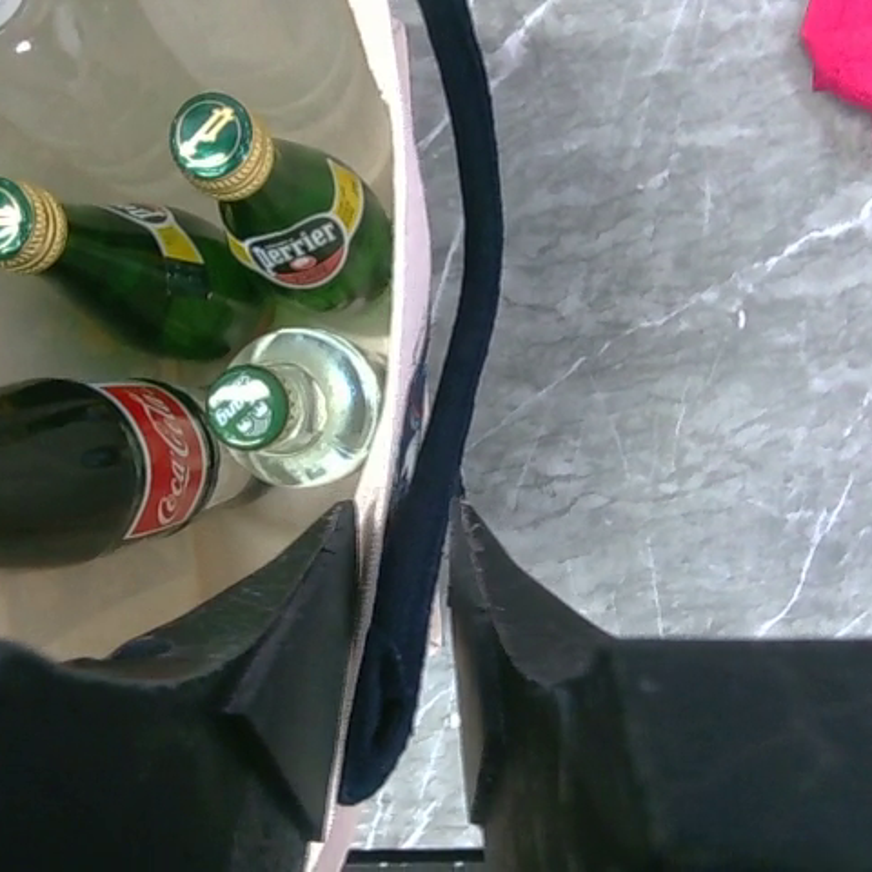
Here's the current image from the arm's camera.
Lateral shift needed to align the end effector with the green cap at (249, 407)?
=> left: 5.1 centimetres
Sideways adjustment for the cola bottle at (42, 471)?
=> left: 10.2 centimetres
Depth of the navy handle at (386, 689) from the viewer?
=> about 12.9 centimetres
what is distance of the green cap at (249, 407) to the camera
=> about 22.4 centimetres
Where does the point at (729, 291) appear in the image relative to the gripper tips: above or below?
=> above
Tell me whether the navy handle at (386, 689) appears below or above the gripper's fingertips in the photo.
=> below
